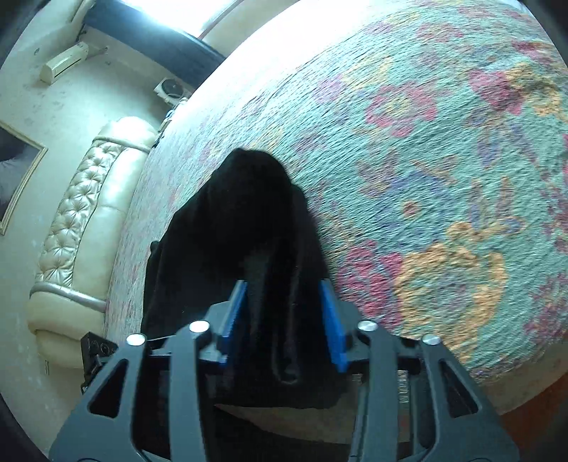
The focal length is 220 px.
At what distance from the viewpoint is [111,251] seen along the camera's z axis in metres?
1.01

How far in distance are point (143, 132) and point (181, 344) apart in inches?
77.74

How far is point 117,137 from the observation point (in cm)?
127.1

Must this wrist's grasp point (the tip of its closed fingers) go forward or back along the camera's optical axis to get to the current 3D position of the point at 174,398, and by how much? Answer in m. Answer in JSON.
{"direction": "back", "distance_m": 0.090}

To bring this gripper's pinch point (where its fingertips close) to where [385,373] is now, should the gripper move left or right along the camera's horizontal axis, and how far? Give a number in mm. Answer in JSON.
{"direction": "right", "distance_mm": 29}

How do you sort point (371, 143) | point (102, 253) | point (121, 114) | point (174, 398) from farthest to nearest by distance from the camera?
point (121, 114) → point (102, 253) → point (371, 143) → point (174, 398)

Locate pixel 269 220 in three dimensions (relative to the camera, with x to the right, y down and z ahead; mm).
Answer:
(-10, -8, 161)

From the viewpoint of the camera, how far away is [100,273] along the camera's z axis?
0.94 meters

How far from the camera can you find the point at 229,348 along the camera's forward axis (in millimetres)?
69

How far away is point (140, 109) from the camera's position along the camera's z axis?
5.739 ft

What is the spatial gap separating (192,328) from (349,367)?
0.06m

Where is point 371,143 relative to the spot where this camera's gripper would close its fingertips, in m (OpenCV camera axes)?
(0.070, -0.107, 0.027)

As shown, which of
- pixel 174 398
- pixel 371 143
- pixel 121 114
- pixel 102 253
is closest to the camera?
pixel 174 398

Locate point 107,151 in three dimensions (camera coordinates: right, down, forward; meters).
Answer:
(-1.387, -0.621, 1.201)

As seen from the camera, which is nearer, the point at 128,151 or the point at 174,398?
the point at 174,398

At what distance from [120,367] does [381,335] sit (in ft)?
0.31

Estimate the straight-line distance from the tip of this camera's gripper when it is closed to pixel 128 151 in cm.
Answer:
177.7

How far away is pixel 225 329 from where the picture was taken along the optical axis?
7.4 centimetres

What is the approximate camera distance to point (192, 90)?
2.20 m

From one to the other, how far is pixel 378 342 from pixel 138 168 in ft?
5.53

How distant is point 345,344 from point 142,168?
66.44 inches

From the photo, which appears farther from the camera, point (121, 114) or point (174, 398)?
point (121, 114)

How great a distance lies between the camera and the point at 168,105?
6.597 ft

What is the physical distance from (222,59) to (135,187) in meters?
1.93

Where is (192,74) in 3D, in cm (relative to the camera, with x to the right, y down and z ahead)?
(-115.5, -198.8, 205.8)

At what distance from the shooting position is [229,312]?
86mm

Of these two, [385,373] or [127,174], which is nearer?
[385,373]
